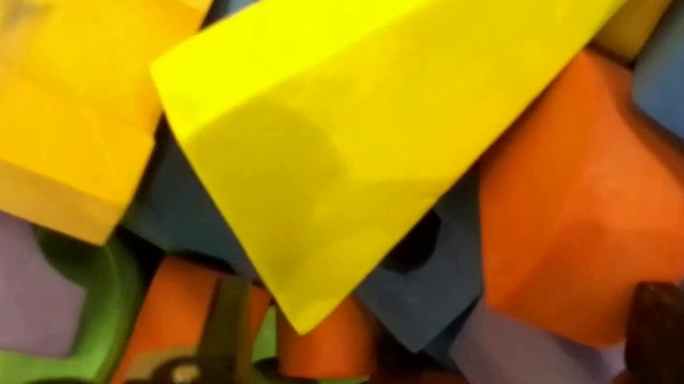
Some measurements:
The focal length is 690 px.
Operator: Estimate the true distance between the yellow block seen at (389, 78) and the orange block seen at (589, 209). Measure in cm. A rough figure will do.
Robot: About 5 centimeters.
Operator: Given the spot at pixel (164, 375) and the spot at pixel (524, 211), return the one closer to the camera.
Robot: The spot at pixel (164, 375).
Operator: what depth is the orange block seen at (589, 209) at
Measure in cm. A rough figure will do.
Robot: About 15 centimeters.
